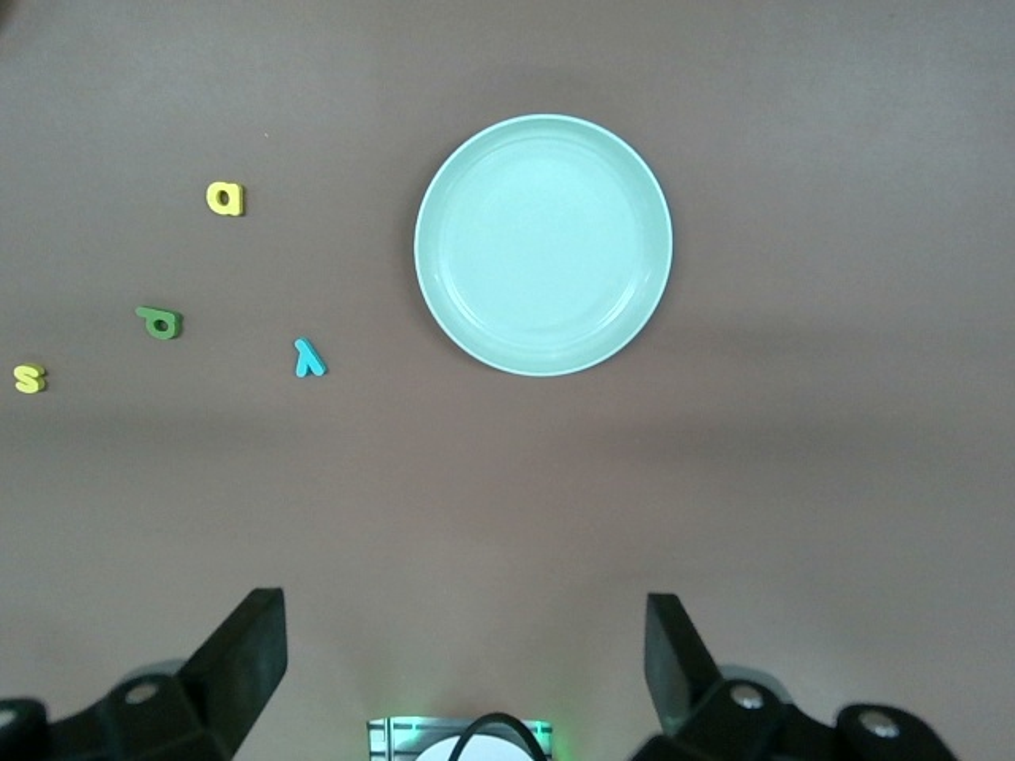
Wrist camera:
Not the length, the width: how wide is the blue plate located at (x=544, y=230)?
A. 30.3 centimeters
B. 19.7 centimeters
B. 19.7 centimeters
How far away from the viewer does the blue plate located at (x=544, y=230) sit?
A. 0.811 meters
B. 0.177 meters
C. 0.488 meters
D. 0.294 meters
C. 0.488 meters
